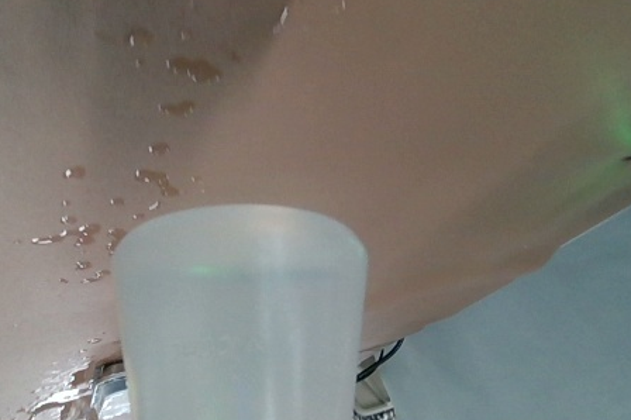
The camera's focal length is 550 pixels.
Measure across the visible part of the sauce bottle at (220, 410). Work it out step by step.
Real size: about 5.6 cm
Edges: (131, 410), (351, 410)
Apparent size = 351 - 131 = 220 px
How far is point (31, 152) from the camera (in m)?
0.252
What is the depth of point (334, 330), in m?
0.136
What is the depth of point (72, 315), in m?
0.456
